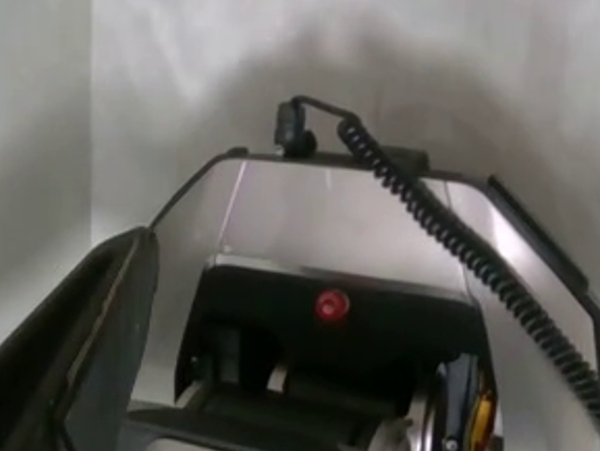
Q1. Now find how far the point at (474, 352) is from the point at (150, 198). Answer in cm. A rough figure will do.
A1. 58 cm or so.

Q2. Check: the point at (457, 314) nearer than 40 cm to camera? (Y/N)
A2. N.

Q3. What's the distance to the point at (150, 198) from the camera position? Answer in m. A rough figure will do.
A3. I'd estimate 1.01 m.

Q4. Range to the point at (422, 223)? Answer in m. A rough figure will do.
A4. Approximately 0.56 m.

